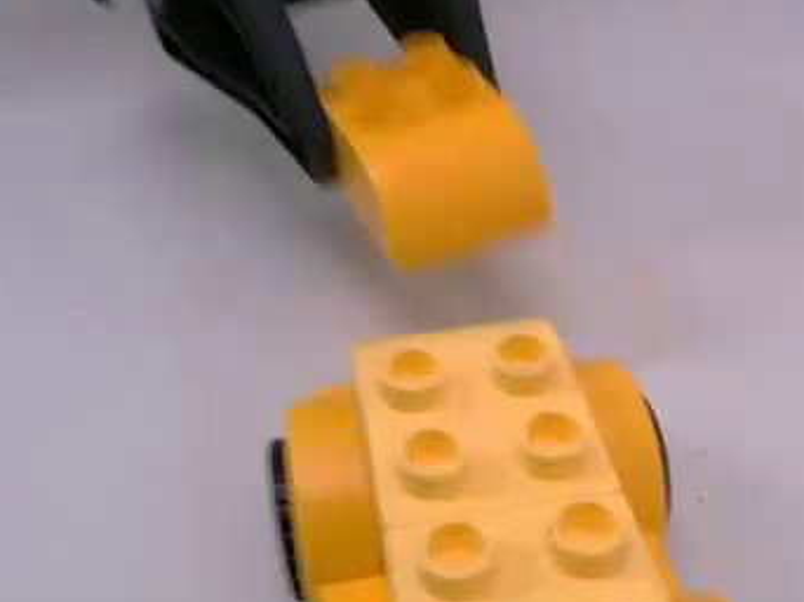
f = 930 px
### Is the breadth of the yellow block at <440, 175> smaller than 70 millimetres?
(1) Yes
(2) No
1

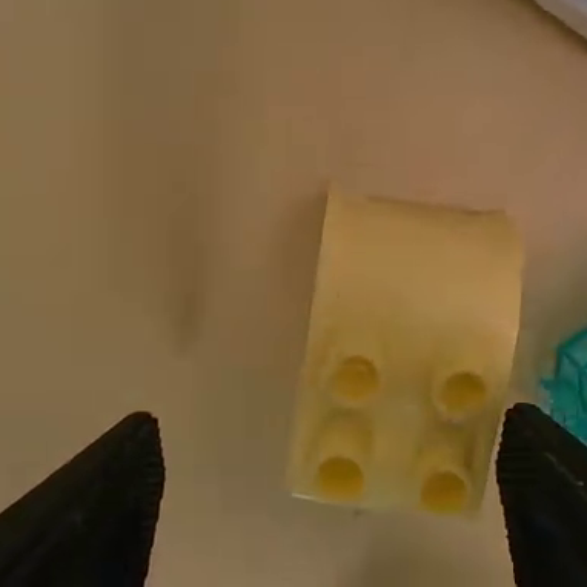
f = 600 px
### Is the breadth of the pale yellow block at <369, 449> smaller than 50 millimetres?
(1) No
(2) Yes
2

